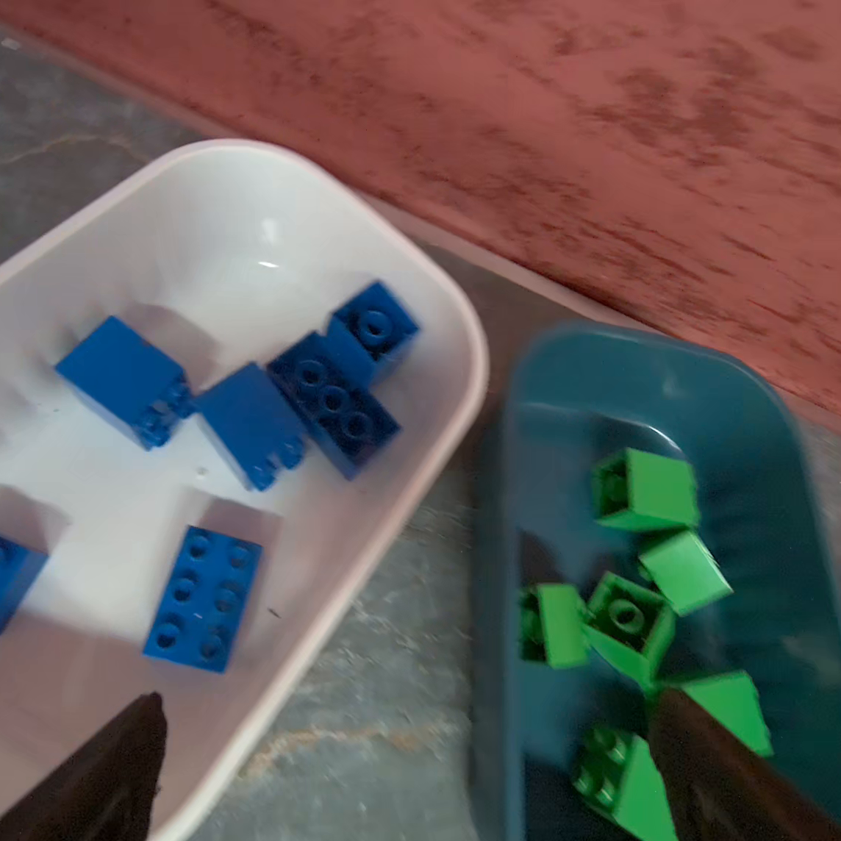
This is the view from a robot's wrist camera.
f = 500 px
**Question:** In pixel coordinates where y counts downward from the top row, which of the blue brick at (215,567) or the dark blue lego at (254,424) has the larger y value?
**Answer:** the blue brick

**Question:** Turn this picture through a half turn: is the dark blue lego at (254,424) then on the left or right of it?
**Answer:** right

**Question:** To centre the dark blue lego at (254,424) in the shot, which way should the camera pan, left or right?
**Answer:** left

